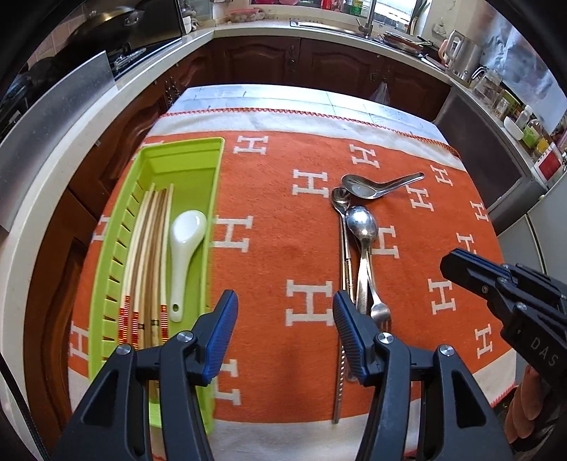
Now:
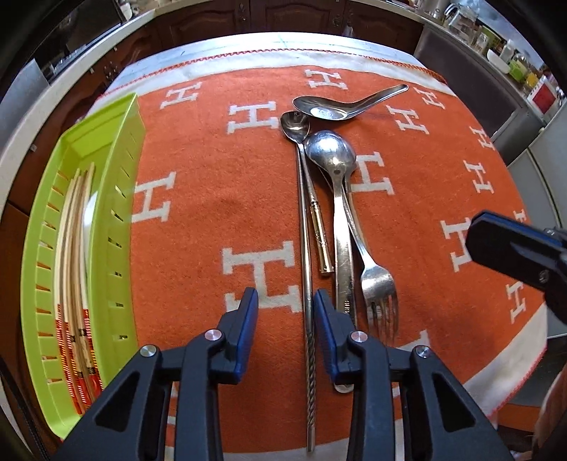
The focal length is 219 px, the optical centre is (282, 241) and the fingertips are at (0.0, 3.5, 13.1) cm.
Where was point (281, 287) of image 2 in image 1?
[322, 309]
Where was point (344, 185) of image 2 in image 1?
[368, 249]
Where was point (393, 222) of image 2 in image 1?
[395, 277]
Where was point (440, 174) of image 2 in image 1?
[436, 244]
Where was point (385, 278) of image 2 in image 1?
[386, 310]
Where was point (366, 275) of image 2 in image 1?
[374, 308]
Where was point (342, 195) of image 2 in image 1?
[366, 256]
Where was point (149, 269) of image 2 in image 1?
[230, 284]
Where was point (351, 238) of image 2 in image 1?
[368, 284]
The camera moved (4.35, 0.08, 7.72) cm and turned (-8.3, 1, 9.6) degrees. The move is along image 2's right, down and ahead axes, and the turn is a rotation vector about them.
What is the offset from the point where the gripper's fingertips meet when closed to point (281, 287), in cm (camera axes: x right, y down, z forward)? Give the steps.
In image 1: (322, 309)
Lens distortion: too large to triangulate
Depth ≈ 13.0 cm
Right of the camera = (x − centre x) × depth ÷ focal length = (281 − 282) × 13.0 ÷ 219 = -0.1 cm
Down from the camera = (y − centre y) × depth ÷ focal length = (287 − 241) × 13.0 ÷ 219 = 2.7 cm
From the fingertips = (right, down, depth) − fingertips = (-0.1, 2.7, 13.0) − (0.0, 3.5, 13.1) = (-0.1, -0.8, -0.1) cm
Would the fingertips close on that exact spot? yes
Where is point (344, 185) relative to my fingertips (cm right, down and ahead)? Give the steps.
In image 1: (368, 249)
Lens distortion: too large to triangulate
Depth ≈ 14.7 cm
Right of the camera ≈ 4.4 cm
Down from the camera ≈ -4.0 cm
From the fingertips = (right, down, depth) − fingertips = (4.4, -4.0, 14.7) − (0.0, 3.5, 13.1) = (4.4, -7.5, 1.6) cm
Would the fingertips close on that exact spot? no
